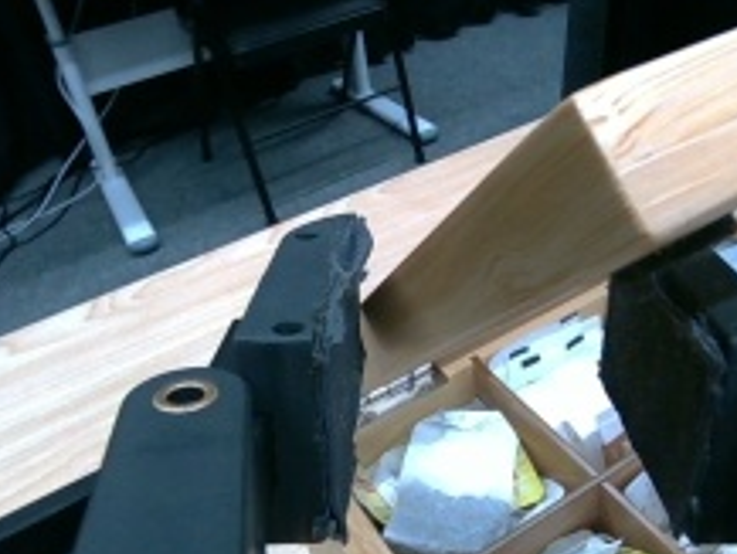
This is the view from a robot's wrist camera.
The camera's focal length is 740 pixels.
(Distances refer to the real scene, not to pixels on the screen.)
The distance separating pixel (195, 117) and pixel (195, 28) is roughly sixty-four centimetres.
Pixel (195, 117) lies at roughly two hundred twenty-five centimetres from the camera.
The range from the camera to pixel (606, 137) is six centimetres.
